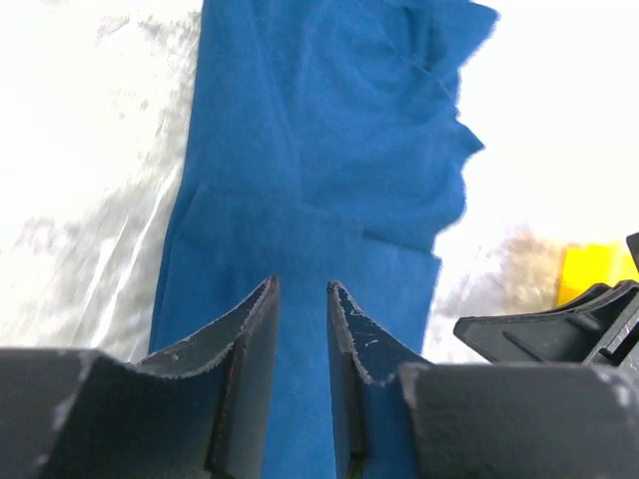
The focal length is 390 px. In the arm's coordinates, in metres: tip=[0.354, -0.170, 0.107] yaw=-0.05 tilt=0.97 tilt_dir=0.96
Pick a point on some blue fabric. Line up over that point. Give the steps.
Blue fabric: at (329, 149)
Where the gripper would land: (215, 260)
Offset right in the picture ≈ 0.078 m
Offset up in the picture ≈ 0.066 m
Picture right, in the arm's axes = (cos(yaw), sin(yaw)) = (cos(-0.05), sin(-0.05)) = (0.999, -0.050)
Picture up, in the arm's axes = (-sin(yaw), cos(yaw)) = (0.050, 0.999)
Move = offset right × picture right + offset up × picture up = 0.078 × (0.999, -0.050) + 0.066 × (0.050, 0.999) = (0.081, 0.062) m
Target = tip + move = (0.354, -0.170) + (0.081, 0.062) = (0.435, -0.108) m
Length of the move = √(0.081² + 0.062²) = 0.102 m
Already lined up (within 0.02 m)? 0.102 ≥ 0.02, so no
